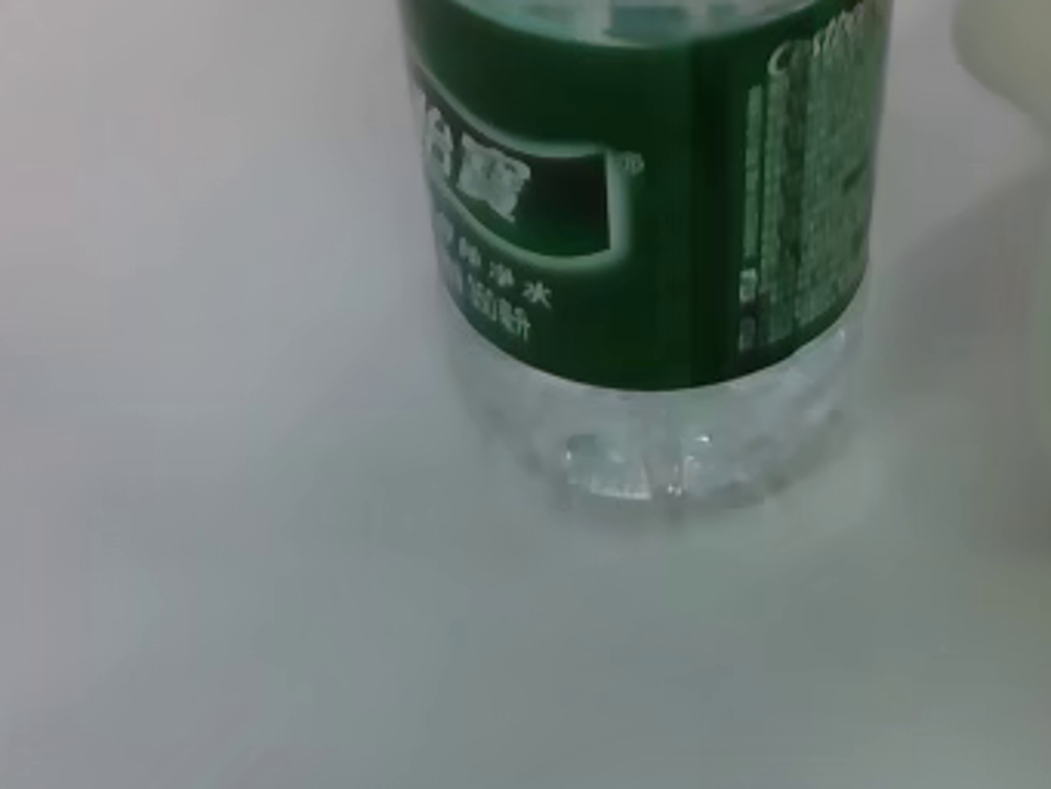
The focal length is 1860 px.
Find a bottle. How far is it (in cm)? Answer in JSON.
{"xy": [648, 94], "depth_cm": 20.3}
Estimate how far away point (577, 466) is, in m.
0.259
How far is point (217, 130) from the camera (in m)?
0.311
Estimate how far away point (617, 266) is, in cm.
22.4
